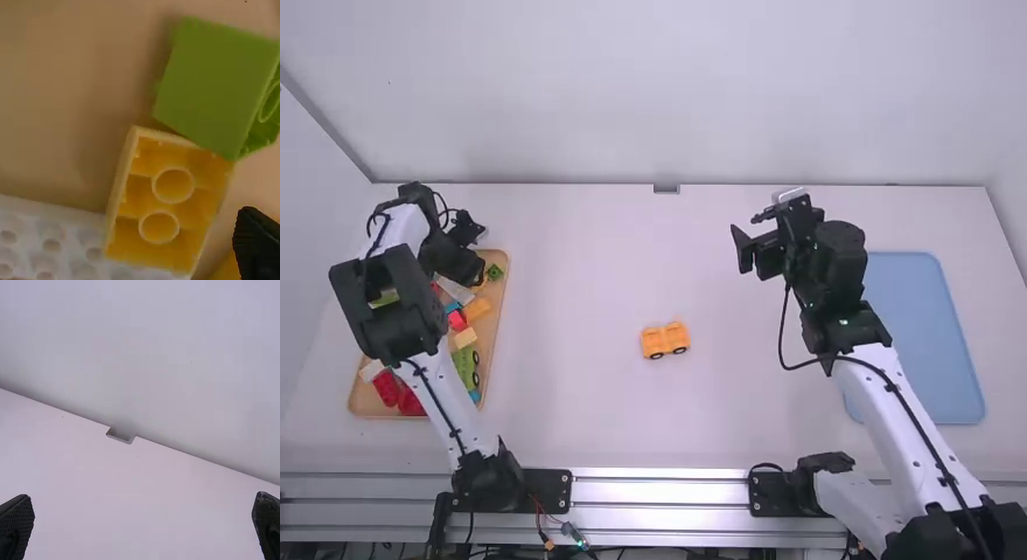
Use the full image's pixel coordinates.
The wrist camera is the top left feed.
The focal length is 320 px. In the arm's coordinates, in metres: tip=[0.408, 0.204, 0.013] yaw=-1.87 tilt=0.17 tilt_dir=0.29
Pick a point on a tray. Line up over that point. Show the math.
Tray: pixel (48, 59)
Going straight down, the gripper lands at: (118, 202)
Error right in the picture ≈ -0.025 m
Error up in the picture ≈ 0.045 m
Picture right, in the arm's axes = (cos(yaw), sin(yaw)) = (cos(-1.87), sin(-1.87)) = (-0.295, -0.956)
Picture up, in the arm's axes = (-sin(yaw), cos(yaw)) = (0.956, -0.295)
Move = error right × picture right + error up × picture up = -0.025 × (-0.295, -0.956) + 0.045 × (0.956, -0.295) = (0.050, 0.011) m
New position = tip + move = (0.408, 0.204) + (0.050, 0.011) = (0.458, 0.215) m
Distance to move = √(0.050² + 0.011²) = 0.051 m
Lined up already (within 0.02 m)? 0.051 ≥ 0.02, so no
